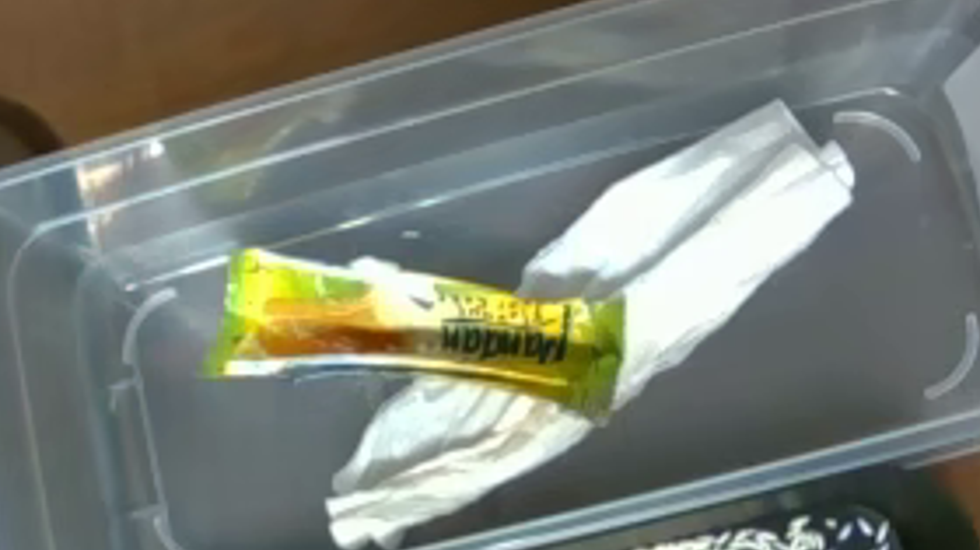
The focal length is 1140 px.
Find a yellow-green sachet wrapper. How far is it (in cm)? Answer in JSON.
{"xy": [323, 320], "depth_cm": 37.1}
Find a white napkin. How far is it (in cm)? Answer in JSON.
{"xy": [687, 232], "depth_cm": 36.5}
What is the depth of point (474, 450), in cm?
36.3
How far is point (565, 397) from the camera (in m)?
0.350
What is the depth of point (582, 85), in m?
0.340
